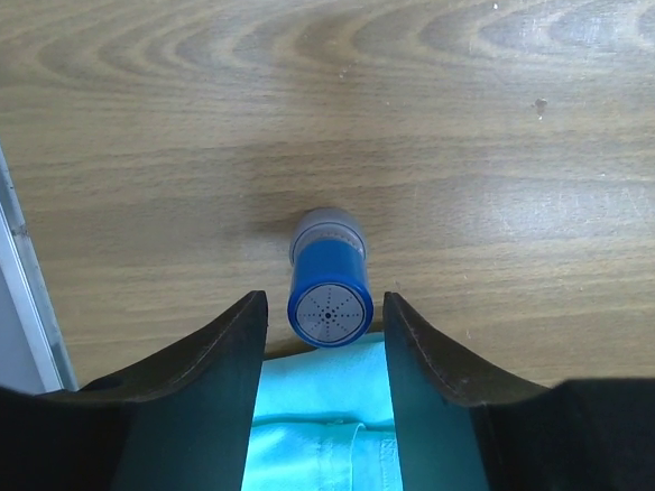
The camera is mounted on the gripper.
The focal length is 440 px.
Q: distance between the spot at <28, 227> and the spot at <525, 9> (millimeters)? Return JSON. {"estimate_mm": 222}
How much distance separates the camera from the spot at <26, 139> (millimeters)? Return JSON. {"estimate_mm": 179}
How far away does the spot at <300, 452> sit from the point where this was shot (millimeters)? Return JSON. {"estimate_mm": 206}
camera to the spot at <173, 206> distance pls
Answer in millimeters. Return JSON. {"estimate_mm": 190}
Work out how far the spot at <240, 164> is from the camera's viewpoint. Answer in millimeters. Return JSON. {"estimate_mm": 184}
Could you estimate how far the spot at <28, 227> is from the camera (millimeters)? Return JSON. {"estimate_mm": 192}
